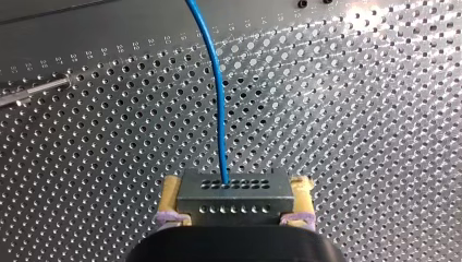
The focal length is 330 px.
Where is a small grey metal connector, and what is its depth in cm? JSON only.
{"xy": [234, 189], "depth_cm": 11.5}
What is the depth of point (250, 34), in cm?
40.2
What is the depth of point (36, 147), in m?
0.448
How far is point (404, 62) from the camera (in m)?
0.411
